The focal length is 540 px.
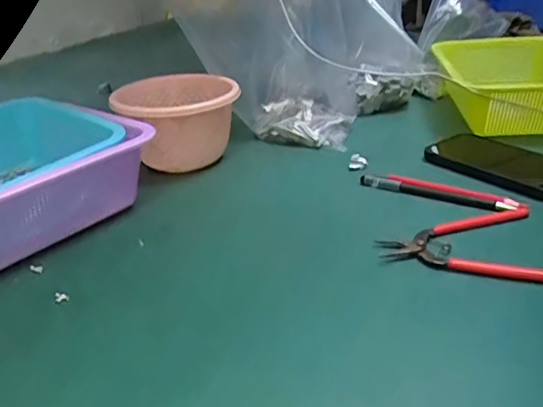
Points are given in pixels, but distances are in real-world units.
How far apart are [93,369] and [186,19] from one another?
457 mm

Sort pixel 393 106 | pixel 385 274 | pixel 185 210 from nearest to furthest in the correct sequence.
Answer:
pixel 385 274
pixel 185 210
pixel 393 106

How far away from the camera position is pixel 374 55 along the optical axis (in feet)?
2.649

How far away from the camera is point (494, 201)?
1.693 ft

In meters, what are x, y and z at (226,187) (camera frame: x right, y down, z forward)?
(-0.046, -0.017, 0.555)

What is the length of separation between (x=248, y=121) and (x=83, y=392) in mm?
468

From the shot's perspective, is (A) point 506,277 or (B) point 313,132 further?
(B) point 313,132

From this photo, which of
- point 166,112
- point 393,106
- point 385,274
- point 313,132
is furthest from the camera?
point 393,106

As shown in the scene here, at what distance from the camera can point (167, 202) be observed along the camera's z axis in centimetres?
56.0

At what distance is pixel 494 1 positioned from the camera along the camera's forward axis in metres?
1.253

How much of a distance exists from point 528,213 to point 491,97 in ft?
0.647

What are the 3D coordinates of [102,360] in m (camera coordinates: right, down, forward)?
(-0.116, 0.108, 0.369)

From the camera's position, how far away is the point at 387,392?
1.548 ft

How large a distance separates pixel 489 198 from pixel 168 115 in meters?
0.344

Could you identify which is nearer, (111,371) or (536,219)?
(111,371)

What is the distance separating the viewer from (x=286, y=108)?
0.756 metres

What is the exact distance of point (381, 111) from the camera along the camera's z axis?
0.789 metres

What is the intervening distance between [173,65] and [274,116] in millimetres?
281

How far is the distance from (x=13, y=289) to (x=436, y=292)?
34.8 cm

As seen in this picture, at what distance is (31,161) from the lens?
1.999 feet

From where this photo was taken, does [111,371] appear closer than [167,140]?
Yes

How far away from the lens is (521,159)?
62.9 centimetres

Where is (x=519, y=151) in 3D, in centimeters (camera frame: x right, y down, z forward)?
(28.6, -6.0, 61.9)
